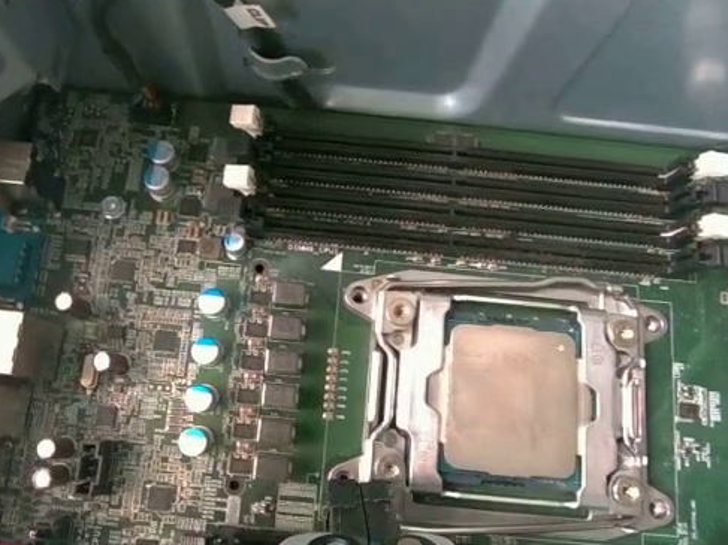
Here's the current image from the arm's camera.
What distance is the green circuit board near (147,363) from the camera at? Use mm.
Around 177mm
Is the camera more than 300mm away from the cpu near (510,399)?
No
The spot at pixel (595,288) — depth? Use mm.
Around 193mm
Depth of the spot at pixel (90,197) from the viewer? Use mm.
Around 187mm
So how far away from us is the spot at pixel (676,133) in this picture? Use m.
Around 0.204m
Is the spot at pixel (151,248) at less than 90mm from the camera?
No
